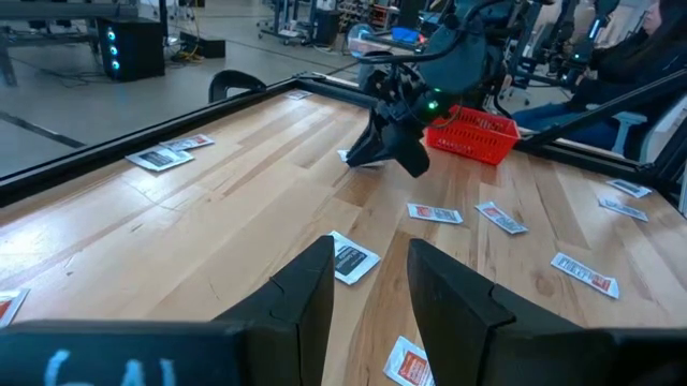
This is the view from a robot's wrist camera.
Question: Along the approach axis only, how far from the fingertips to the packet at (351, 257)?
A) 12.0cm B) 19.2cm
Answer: B) 19.2cm

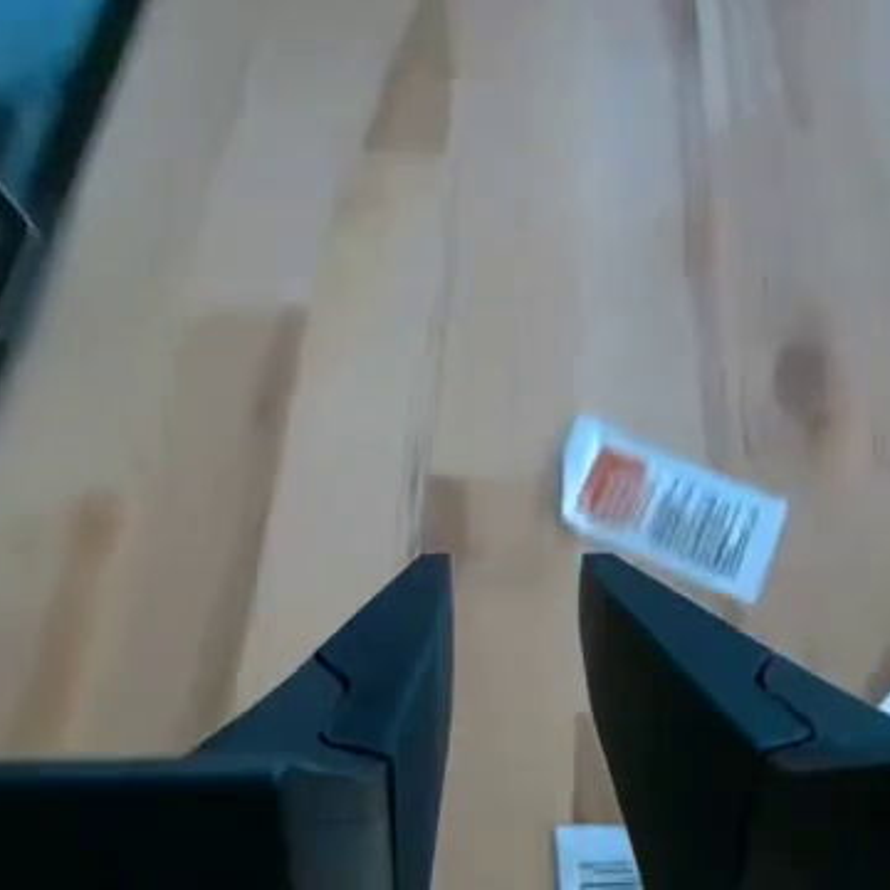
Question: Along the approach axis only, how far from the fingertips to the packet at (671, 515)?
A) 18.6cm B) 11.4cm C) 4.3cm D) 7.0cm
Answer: B) 11.4cm

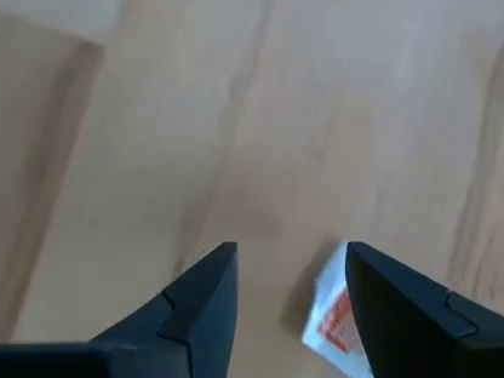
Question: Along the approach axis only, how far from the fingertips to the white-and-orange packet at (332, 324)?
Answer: 1.0cm

